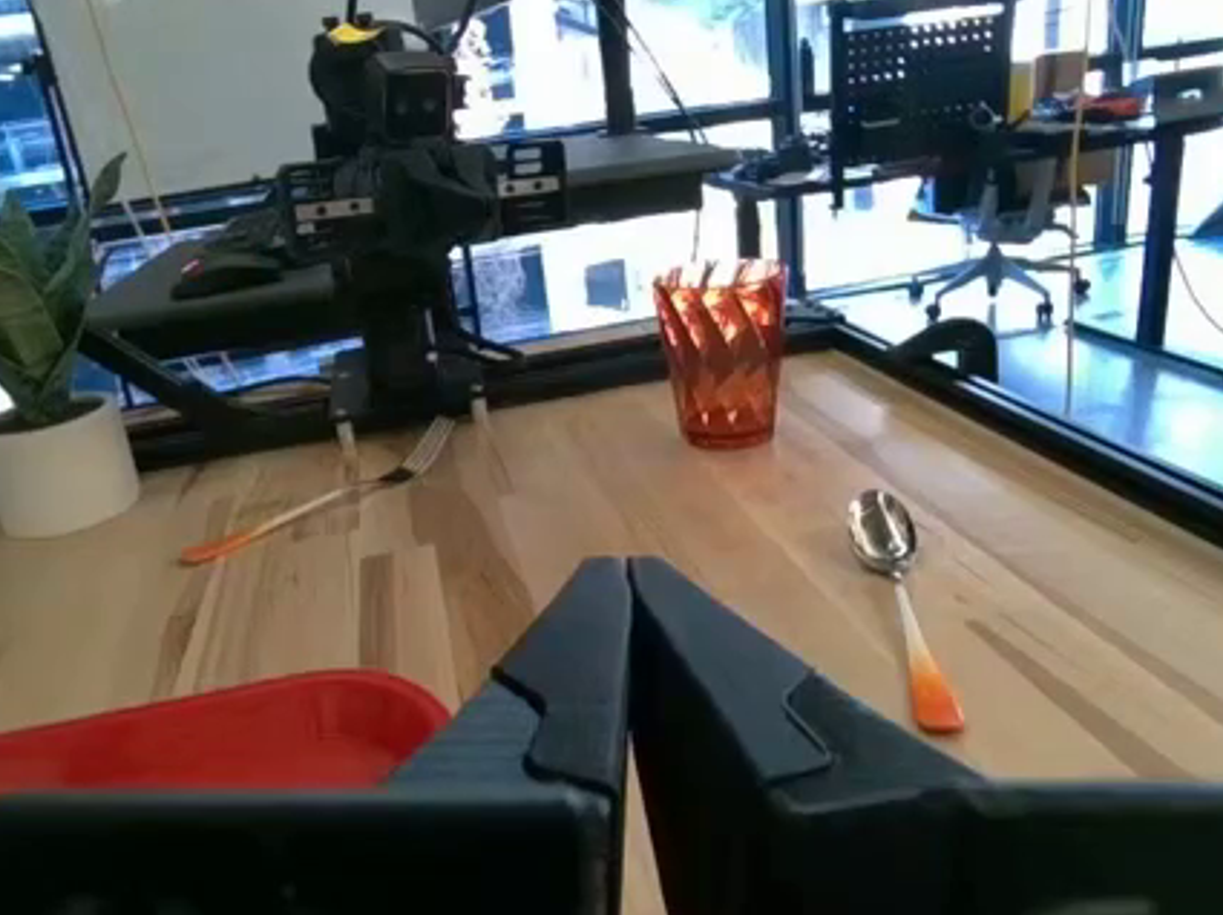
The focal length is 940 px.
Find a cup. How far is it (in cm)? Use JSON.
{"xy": [715, 297], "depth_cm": 61.1}
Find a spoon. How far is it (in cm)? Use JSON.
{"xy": [881, 527], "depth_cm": 48.0}
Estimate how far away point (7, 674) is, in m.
0.469
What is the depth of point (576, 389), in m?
0.784
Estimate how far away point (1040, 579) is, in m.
0.435
